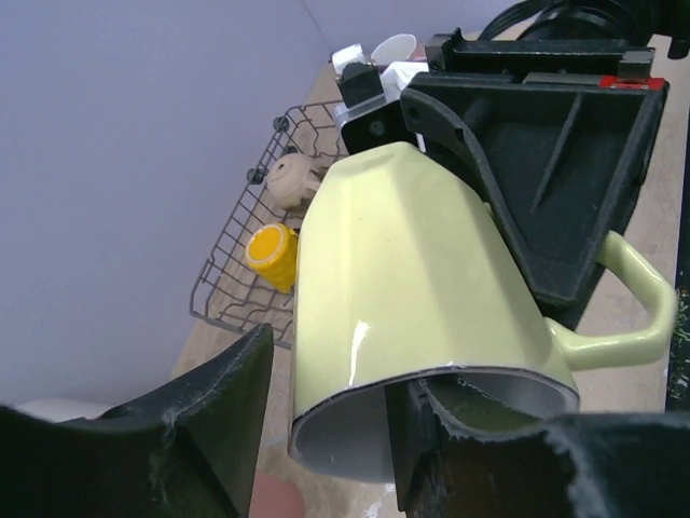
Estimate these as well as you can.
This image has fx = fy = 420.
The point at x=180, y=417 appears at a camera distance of 7.0 cm.
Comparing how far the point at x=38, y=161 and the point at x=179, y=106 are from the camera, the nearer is the point at x=38, y=161.
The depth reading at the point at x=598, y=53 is 15.6 cm.
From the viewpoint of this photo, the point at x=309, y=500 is 51.6 cm away.
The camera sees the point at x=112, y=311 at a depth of 65.3 cm.
